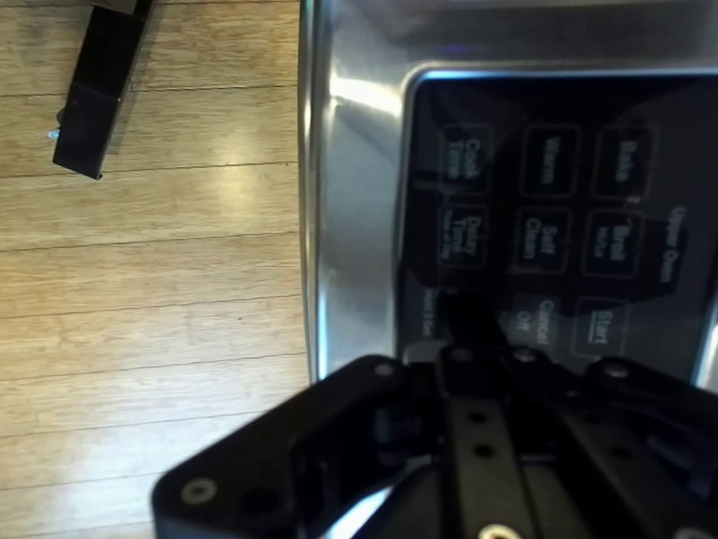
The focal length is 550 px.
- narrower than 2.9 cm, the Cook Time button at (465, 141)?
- Yes.
